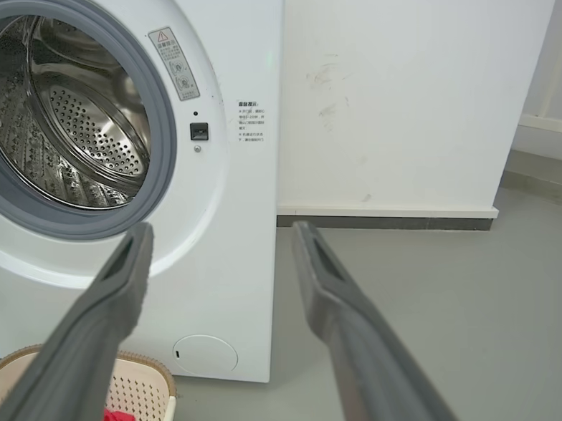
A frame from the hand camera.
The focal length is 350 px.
I need the actual distance from the spot at (173, 153) to the machine at (226, 53), not the on-screen one. (in cm) Tell me briefly.
Answer: Estimated: 14.2 cm.
I need the actual distance from the spot at (127, 107) to the spot at (211, 21), not the on-screen one. (in cm) Tell me briefly.
Answer: Estimated: 50.1 cm.
I need the actual distance from the spot at (254, 134) to the spot at (378, 245), not the on-screen one. (in cm) Tell me briefly.
Answer: Estimated: 76.5 cm.
I need the actual distance from the spot at (89, 32) to the spot at (533, 317), not the on-screen one. (in cm) Tell me briefly.
Answer: Estimated: 101.0 cm.
the camera and the spot at (378, 245) less than 70 cm apart?
Answer: nope
The machine at (226, 53) and the spot at (173, 153): which one is nearer to the camera? Tell me briefly.
Answer: It's the machine at (226, 53).
